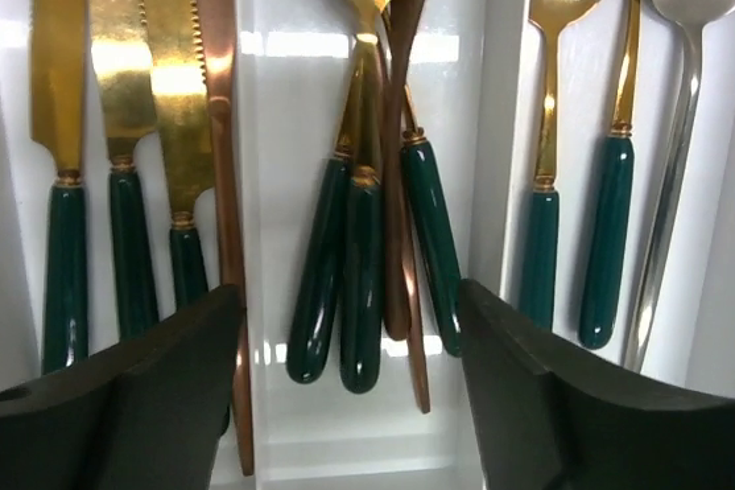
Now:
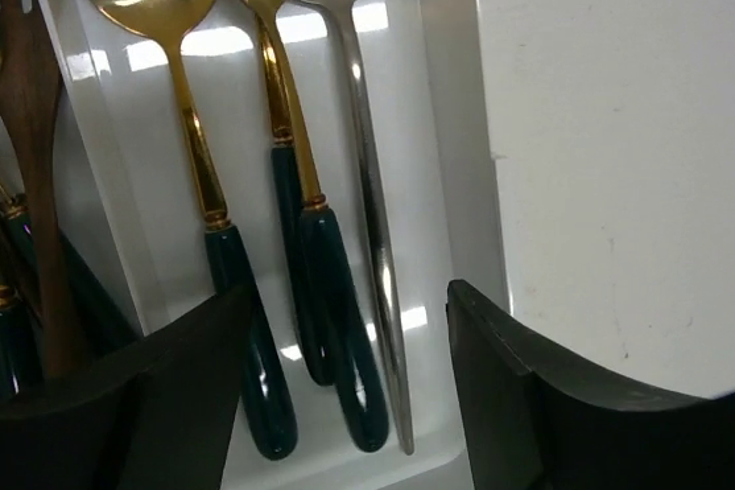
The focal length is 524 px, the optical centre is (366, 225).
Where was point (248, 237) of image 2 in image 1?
[565, 204]
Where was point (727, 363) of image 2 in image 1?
out of view
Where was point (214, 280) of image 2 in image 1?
[528, 231]
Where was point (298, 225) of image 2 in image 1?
[611, 202]
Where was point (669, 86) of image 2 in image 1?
out of view
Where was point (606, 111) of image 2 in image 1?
out of view
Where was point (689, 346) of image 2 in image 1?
out of view
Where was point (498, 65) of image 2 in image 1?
out of view
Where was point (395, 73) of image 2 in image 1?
[712, 91]
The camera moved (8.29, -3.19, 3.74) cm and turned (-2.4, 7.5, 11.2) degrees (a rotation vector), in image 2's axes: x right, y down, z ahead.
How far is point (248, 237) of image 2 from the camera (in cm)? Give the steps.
Match in image 1: (565, 204)
Lens distortion: small
With the camera's turn undone = (565, 204) rotated by (2.4, -7.5, -11.2) degrees = (481, 153)
Disparity in x = 481 - 248 = 233 px
Pixels from centre = 481 - 366 = 115 px
Depth = (focal length * move right - pixels from centre * move ahead) / disparity = (524 * 8.29 - 115 * 3.74) / 233 = (4343.96 - 430.1) / 233 = 3913.86 / 233 = 16.8 cm
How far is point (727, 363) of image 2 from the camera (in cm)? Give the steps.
Match in image 1: out of view, so can't triangulate
Depth by eye ~ 26.4 cm
